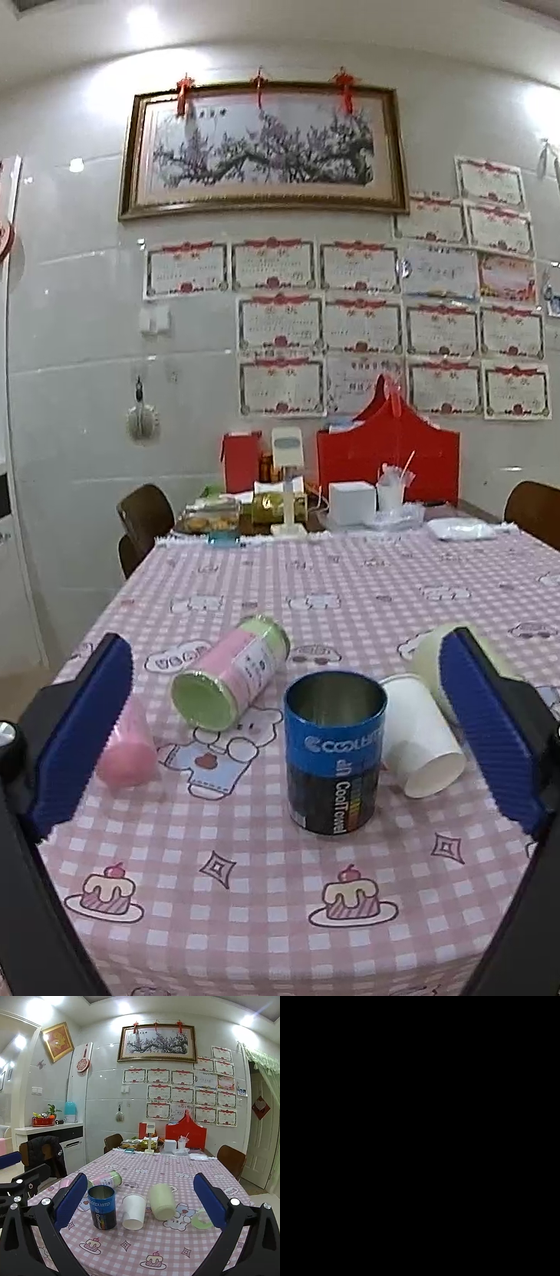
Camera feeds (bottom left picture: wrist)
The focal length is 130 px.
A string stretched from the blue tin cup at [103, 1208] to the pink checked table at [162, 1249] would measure 17 cm.
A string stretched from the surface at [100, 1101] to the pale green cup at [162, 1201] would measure 152 cm.
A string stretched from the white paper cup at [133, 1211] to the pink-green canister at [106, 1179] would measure 19 cm.
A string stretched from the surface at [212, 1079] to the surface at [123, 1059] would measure 107 cm.
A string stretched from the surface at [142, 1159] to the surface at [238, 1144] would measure 125 cm.
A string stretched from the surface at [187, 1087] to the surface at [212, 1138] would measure 63 cm.
